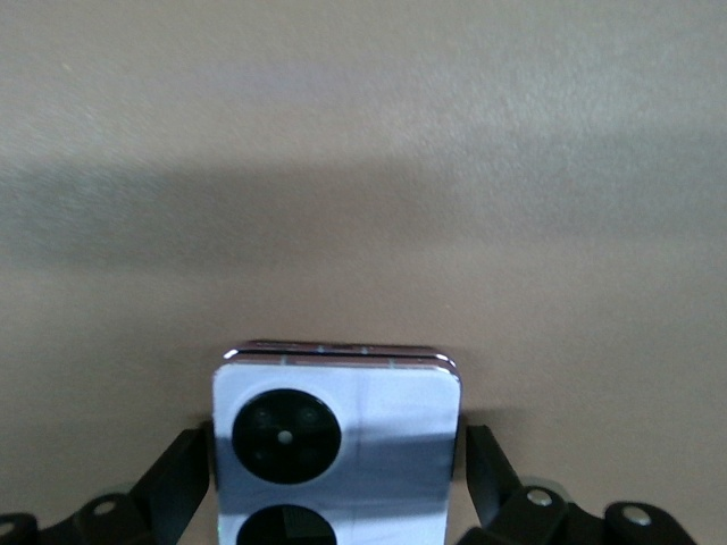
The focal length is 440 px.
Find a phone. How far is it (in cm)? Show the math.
Location: (336, 434)
Edges: (216, 442), (454, 442)
Size in pixels = 454 - 216 = 238 px
True size ≈ 7.2 cm
Depth = focal length × true size / size in pixels = 440 × 7.2 / 238 = 13.3 cm
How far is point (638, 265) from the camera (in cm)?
13.7
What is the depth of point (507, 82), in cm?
12.4
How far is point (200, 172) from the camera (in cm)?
12.8
